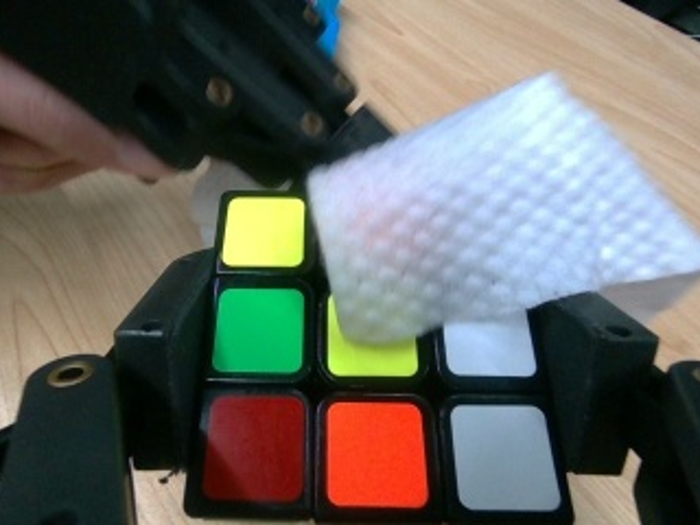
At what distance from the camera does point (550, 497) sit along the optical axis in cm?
7.2

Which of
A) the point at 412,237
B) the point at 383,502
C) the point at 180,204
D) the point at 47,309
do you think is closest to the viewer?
the point at 383,502

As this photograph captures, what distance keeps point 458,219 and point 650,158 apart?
24.2 centimetres

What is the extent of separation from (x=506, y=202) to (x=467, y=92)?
0.225m

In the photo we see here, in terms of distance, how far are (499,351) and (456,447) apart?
0.059ft

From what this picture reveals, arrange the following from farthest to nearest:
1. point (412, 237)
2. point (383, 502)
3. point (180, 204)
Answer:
point (180, 204)
point (412, 237)
point (383, 502)

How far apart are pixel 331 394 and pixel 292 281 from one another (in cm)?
2.1

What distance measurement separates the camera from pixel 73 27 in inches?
3.19

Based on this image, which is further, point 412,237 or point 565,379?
point 412,237

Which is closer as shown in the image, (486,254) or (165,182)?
(486,254)

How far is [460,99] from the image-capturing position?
0.297 m

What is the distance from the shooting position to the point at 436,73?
31.2cm

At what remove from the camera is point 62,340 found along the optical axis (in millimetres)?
175

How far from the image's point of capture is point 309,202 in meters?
0.094

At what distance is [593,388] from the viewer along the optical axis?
71 mm

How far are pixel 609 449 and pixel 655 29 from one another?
0.416 meters

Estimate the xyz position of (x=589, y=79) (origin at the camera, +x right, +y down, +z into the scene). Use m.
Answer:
(0.158, -0.122, 0.328)

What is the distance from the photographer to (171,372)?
66 mm

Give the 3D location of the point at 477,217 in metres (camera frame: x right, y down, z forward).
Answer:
(0.026, -0.009, 0.101)

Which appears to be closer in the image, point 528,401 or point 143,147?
point 528,401

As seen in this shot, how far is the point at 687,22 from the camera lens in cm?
166.5

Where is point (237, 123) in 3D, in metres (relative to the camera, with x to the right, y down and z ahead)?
(-0.023, -0.029, 0.097)
